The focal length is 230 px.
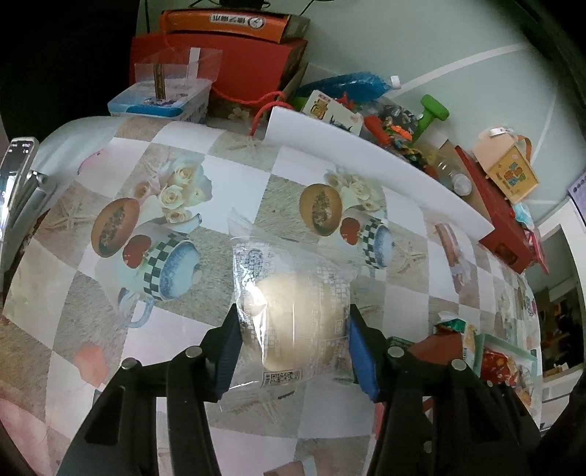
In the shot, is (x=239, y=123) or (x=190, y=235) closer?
(x=190, y=235)

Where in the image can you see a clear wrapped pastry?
[293,311]

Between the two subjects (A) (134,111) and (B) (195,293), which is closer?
(B) (195,293)

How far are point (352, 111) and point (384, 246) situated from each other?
11.82 inches

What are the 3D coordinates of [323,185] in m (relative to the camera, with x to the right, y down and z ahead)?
(0.030, -0.062, 0.203)

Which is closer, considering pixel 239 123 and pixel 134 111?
pixel 134 111

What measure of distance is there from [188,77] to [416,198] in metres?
0.40

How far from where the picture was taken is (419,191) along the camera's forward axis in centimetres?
25.9

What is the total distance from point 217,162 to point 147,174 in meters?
0.06

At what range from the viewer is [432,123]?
0.42 m

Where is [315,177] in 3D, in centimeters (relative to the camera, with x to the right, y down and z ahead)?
(2.3, -7.0, 20.4)

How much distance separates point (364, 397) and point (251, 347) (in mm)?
106

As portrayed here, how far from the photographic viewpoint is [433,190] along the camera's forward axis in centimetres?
25.6

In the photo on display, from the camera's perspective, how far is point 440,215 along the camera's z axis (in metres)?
0.27

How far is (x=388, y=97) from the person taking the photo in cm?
40.7

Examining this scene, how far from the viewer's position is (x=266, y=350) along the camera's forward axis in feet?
0.30

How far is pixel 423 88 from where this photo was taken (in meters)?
0.35

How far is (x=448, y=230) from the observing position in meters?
0.25

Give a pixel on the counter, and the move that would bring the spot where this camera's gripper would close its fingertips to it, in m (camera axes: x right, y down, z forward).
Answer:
[388, 293], offset (0.085, 0.001, 0.054)
